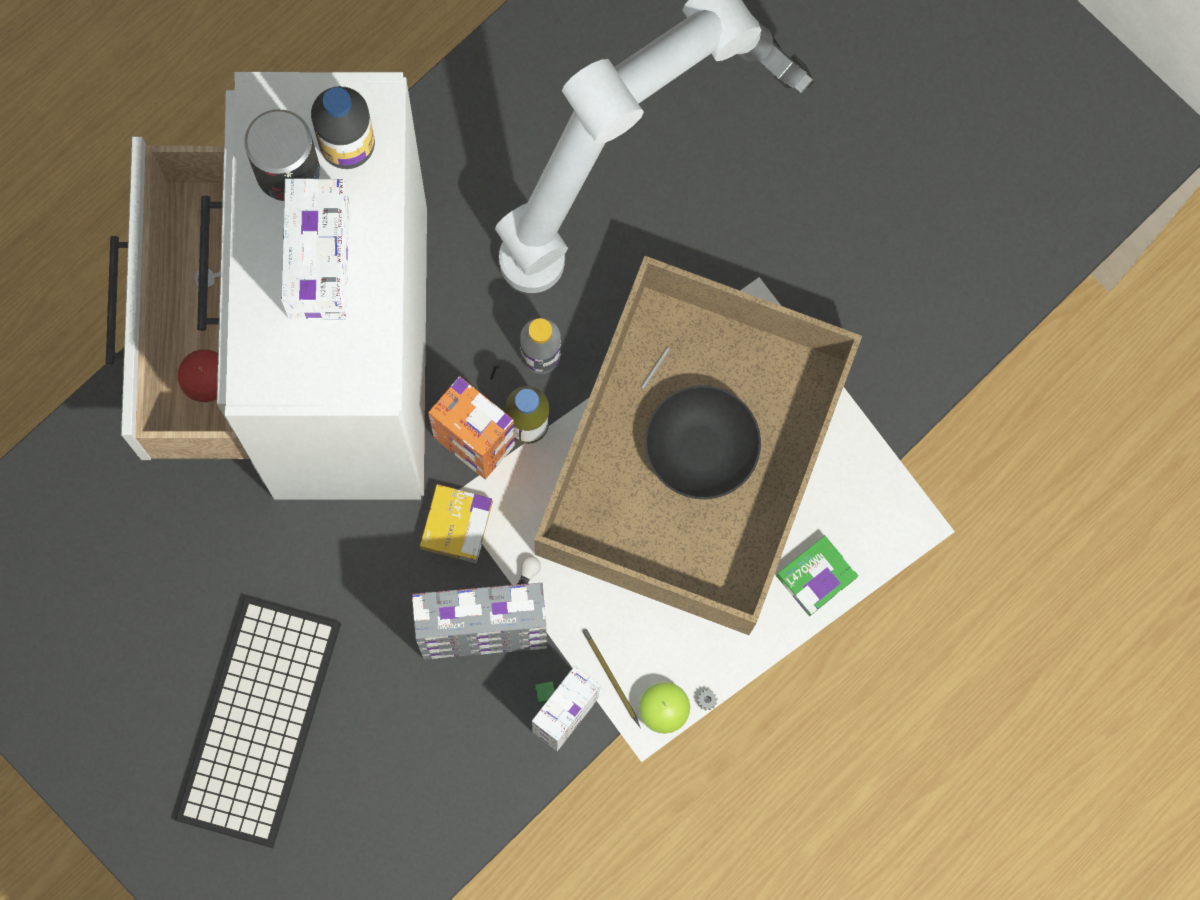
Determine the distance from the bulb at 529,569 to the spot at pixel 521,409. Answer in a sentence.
The estimated distance from the spot at pixel 521,409 to the bulb at 529,569 is 0.22 m.
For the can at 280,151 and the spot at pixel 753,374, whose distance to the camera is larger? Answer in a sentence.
Of the pair the can at 280,151 and the spot at pixel 753,374, the one farther out is the spot at pixel 753,374.
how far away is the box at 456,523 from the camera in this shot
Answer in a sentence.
The distance from the camera to the box at 456,523 is 3.26 m.
